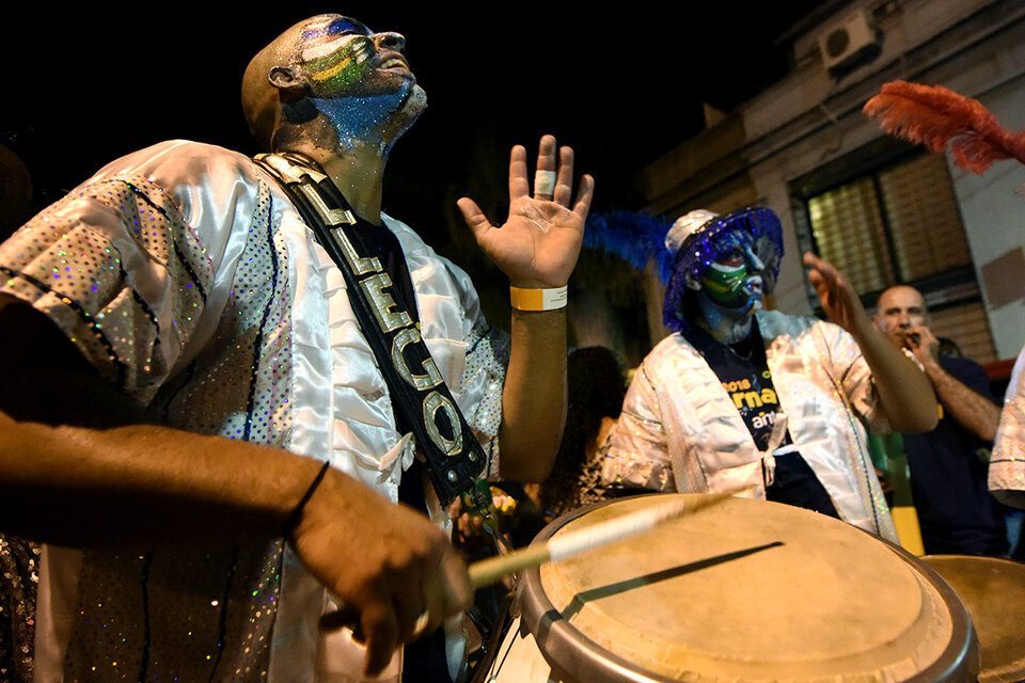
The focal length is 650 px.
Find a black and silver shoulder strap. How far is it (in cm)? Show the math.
Location: (384, 329)
Endpoints: (292, 153), (471, 489)
Apparent size = √((471 - 292)² + (489 - 153)²) = 381 px
True size ≈ 43.5 cm
Depth = focal length × true size / apparent size = 650 × 43.5 / 381 = 74.2 cm
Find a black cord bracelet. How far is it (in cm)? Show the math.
Location: (303, 502)
Endpoints: (283, 536), (328, 462)
Apparent size = √((328 - 283)² + (536 - 462)²) = 87 px
True size ≈ 6.2 cm
Depth = focal length × true size / apparent size = 650 × 6.2 / 87 = 46.3 cm
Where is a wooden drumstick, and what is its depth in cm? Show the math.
Location: (589, 537)
Endpoints: (470, 577), (752, 486)
Apparent size = √((752 - 470)² + (577 - 486)²) = 296 px
True size ≈ 26.2 cm
Depth = focal length × true size / apparent size = 650 × 26.2 / 296 = 57.5 cm
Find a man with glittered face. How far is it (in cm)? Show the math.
Location: (762, 383)
Endpoints: (666, 236), (894, 537)
Apparent size = √((894 - 666)² + (537 - 236)²) = 378 px
True size ≈ 80.3 cm
Depth = focal length × true size / apparent size = 650 × 80.3 / 378 = 138.1 cm
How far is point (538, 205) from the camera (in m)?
0.946
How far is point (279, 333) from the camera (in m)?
0.615
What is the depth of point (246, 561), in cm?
56.5
